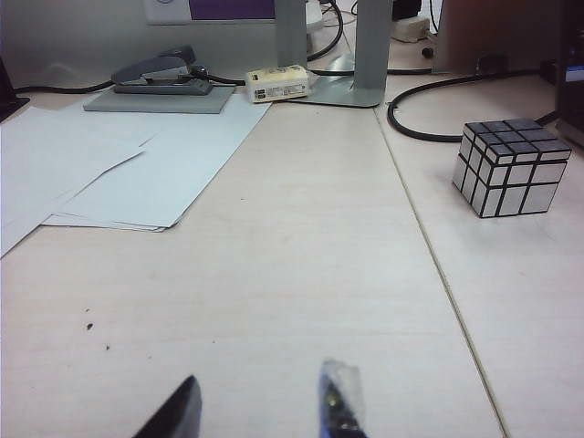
**For the cube near <512, 163> to have a smaller x coordinate than the stapler, which way must the x-axis increase across the image: right or left?**
Left.

**Does the cube near <512, 163> fail to be farther from the lens than the stapler?**
Yes.

**Which should a helper touch first if told to work through the objects from left to right in this photo, the stapler or the cube near <512, 163>?**
The stapler.

